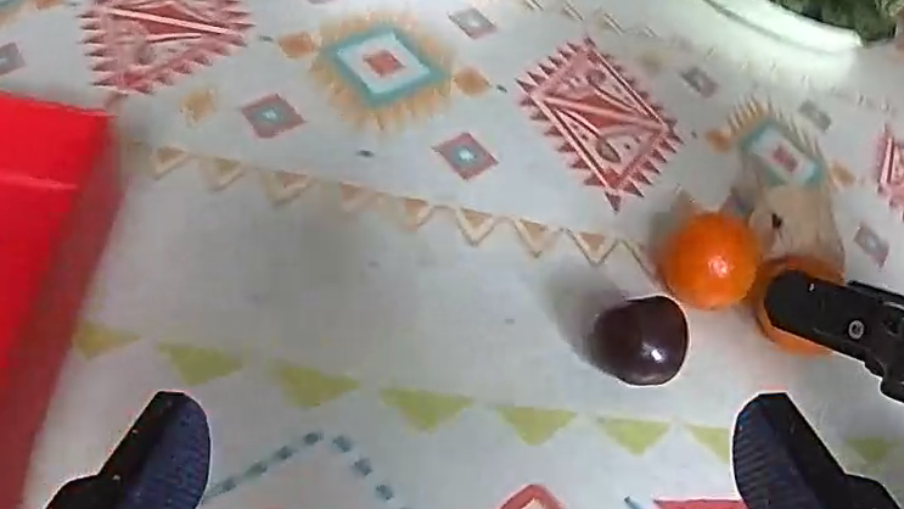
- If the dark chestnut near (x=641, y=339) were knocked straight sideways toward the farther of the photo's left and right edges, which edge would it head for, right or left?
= left
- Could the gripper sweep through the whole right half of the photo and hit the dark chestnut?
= yes
